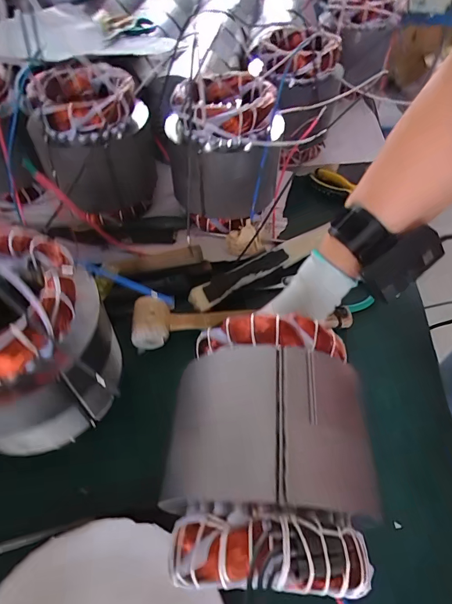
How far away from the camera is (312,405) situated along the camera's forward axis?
0.788 ft

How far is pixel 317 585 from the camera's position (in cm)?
19.3

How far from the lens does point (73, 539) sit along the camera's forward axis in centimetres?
30.3

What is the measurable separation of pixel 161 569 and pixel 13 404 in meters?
0.184

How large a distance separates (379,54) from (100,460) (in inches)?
35.63

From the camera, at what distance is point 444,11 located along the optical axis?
1.535m

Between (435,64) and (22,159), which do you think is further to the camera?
(435,64)

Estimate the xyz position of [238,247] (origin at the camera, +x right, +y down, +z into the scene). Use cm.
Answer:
(1.8, -7.8, 51.1)

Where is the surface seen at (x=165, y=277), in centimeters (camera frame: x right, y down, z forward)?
(-7.9, -3.2, 46.9)

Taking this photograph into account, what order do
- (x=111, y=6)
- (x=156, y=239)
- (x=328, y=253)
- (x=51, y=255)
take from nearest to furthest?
(x=51, y=255) → (x=328, y=253) → (x=156, y=239) → (x=111, y=6)

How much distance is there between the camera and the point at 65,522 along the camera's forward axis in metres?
0.318

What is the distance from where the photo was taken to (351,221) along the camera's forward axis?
0.324m

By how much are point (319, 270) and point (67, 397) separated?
252 mm

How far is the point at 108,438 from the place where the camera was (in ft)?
1.246

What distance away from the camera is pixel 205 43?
0.934 metres

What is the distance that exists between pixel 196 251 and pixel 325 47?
403 millimetres

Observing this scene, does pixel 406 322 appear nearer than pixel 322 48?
Yes

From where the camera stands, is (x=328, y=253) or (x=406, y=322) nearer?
(x=328, y=253)

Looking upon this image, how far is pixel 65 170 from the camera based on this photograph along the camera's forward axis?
461mm

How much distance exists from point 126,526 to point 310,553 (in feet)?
0.608

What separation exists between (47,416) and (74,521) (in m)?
0.108

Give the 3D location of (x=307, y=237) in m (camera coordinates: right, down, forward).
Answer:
(0.114, -0.089, 0.498)

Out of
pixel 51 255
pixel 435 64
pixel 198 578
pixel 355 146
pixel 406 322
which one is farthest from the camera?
pixel 435 64
